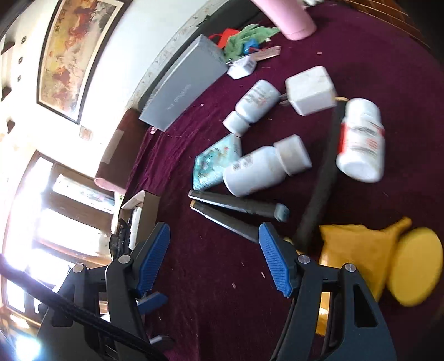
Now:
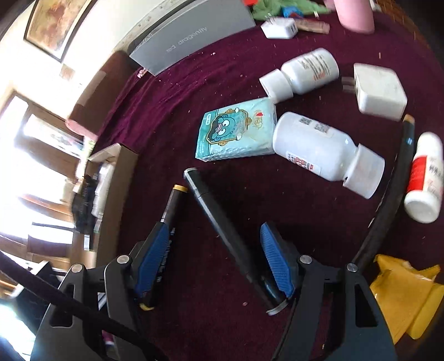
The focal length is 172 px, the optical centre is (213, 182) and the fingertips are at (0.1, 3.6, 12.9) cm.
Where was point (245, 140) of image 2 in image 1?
[218, 169]
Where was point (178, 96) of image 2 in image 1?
[182, 146]
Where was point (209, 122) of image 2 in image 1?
[199, 163]
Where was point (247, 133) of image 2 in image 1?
[219, 163]
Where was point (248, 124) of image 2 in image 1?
[220, 157]
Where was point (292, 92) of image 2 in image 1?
[247, 124]
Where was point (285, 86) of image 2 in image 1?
[240, 122]
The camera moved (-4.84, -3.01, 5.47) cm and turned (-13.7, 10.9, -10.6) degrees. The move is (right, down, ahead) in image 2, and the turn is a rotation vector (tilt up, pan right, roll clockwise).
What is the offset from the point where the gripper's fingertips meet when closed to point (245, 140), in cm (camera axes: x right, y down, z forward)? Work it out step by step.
In image 1: (218, 169)
Lens distortion: small
Corrected for the turn = (218, 169) rotated by (13.7, -10.9, 10.6) degrees = (191, 124)
Parallax in x = 191 - 245 = -54 px
Pixels from centre = 191 - 213 = -22 px
Depth = (focal length * move right - pixels from centre * move ahead) / parallax = (172 * (-4.84) - (-22) * 5.47) / (-54) = (-832.48 - (-120.34)) / (-54) = -712.14 / (-54) = 13.2 cm
Right of the camera = (x - centre x) * depth / focal length = (245 - 213) * 13.2 / 172 = 2.5 cm
Down from the camera = (y - centre y) * depth / focal length = (140 - 182) * 13.2 / 172 = -3.2 cm
From the fingertips = (right, down, depth) - fingertips = (2.5, -3.2, 13.2) - (0.1, 3.6, 12.9) = (2.4, -6.8, 0.3) cm
Would closing now pinch that exact spot? no
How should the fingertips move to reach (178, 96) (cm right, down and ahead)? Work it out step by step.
In image 1: (182, 146)
Lens distortion: too large to triangulate
Depth by eye: about 24.9 cm
Right of the camera: about -5.6 cm
Down from the camera: about -14.0 cm
From the fingertips = (right, down, depth) - fingertips = (-5.6, -14.0, 24.9) - (0.1, 3.6, 12.9) = (-5.7, -17.6, 12.0) cm
Would closing now pinch that exact spot? no
